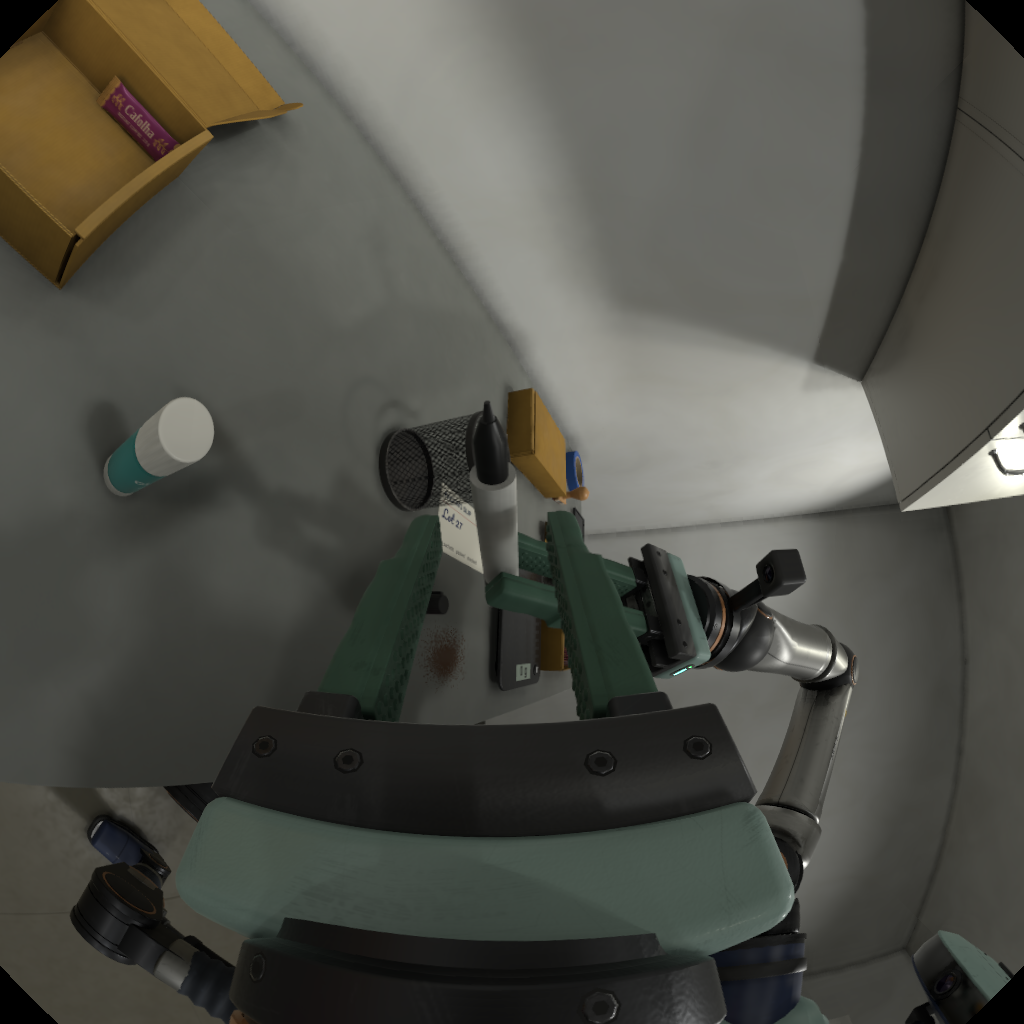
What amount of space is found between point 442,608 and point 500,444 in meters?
0.248

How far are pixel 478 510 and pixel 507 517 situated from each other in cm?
1.2

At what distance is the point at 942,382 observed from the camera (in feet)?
1.286

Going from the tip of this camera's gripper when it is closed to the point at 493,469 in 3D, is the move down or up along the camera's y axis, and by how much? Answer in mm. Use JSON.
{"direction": "up", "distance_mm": 23}

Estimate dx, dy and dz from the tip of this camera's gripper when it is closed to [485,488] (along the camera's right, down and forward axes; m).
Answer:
(-0.002, -0.017, -0.015)

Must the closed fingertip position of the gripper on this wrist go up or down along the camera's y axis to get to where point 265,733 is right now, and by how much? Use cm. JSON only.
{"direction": "down", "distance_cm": 2.8}

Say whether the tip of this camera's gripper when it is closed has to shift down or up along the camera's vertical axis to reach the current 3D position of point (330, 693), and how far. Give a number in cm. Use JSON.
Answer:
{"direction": "down", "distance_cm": 2.8}

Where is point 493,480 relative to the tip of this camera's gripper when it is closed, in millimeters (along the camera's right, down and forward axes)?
(1, -20, -15)

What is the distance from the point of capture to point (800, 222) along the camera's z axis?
392 millimetres

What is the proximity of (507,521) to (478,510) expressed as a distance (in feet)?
0.042

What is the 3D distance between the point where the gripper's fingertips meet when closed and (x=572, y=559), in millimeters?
50

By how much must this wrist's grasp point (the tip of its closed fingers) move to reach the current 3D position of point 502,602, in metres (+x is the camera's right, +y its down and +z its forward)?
(0.003, 0.035, 0.025)

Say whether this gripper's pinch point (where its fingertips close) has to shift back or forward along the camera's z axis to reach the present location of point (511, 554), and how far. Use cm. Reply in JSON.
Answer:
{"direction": "forward", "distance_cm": 1.9}

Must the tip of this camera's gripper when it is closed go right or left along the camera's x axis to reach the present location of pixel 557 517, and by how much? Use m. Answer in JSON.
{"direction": "right", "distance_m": 0.025}

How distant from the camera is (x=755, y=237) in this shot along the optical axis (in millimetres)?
443

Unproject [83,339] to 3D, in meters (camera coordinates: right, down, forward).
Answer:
(-0.222, -0.089, 0.116)

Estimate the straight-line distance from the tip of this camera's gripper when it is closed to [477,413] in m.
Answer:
0.198

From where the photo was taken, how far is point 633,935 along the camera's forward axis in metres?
0.025

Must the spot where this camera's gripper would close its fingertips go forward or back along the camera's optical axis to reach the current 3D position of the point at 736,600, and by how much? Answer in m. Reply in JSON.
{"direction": "forward", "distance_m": 0.083}

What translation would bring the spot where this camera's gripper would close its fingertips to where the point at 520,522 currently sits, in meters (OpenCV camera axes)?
(0.022, 0.010, 0.523)
